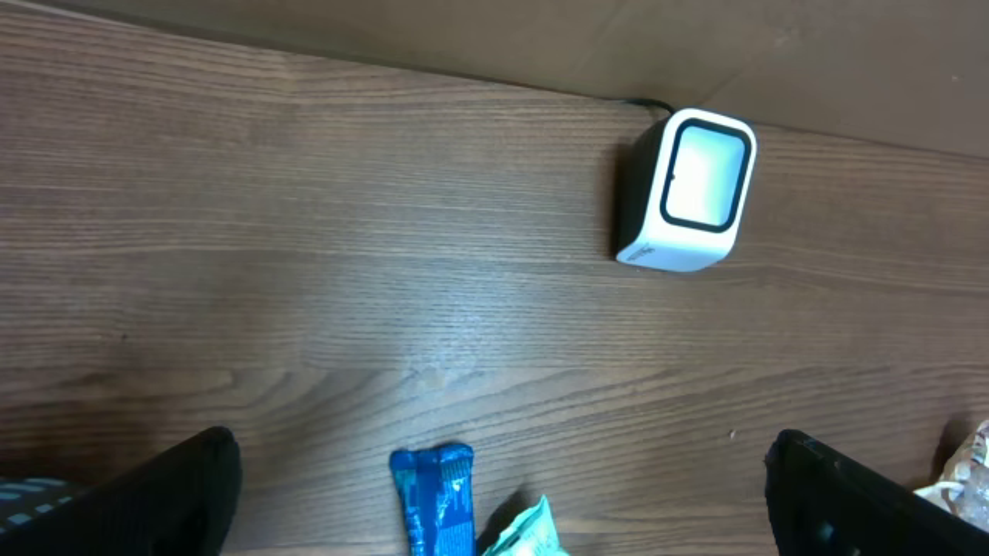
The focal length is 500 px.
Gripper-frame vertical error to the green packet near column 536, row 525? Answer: Down 26.5 centimetres.
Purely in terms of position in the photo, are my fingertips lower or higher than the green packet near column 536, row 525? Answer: Higher.
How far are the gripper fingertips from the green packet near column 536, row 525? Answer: 32.7 centimetres.
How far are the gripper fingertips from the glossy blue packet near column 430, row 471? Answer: 29.8 centimetres.
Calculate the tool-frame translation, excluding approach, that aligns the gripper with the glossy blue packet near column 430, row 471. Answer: Left 5.0 centimetres / down 21.7 centimetres.
